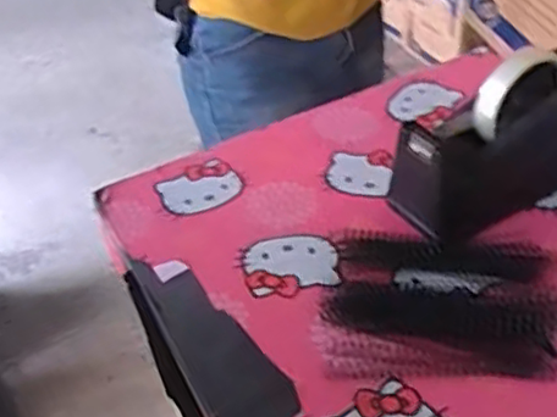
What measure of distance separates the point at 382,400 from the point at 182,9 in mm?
649

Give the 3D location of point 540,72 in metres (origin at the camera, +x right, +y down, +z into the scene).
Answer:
(0.213, -0.111, 0.623)

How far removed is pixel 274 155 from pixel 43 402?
3.738 ft

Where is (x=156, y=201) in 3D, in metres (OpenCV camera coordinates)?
(-0.116, -0.006, 0.715)

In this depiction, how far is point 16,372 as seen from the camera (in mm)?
1696

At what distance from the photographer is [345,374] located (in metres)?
0.536

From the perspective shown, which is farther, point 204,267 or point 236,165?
point 236,165

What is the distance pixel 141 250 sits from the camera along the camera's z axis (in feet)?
2.179

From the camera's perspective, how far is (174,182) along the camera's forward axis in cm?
73.2

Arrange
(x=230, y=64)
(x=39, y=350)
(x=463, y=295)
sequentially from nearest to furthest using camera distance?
(x=463, y=295)
(x=230, y=64)
(x=39, y=350)

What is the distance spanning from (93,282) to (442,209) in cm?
144.7

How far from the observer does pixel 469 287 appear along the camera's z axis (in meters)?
0.587

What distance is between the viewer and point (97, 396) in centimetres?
166.3

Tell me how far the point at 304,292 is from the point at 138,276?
0.147m

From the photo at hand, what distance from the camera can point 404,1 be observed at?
2.473 m

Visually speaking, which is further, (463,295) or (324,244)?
(324,244)

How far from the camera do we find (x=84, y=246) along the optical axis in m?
2.074

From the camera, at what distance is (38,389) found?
5.488 feet

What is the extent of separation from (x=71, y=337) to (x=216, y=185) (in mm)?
1180

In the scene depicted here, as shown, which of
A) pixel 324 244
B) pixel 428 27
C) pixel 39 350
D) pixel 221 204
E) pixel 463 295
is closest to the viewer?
pixel 463 295

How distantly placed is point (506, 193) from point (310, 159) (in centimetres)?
19.6

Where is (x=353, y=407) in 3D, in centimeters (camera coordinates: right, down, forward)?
(5.1, 13.6, 51.7)
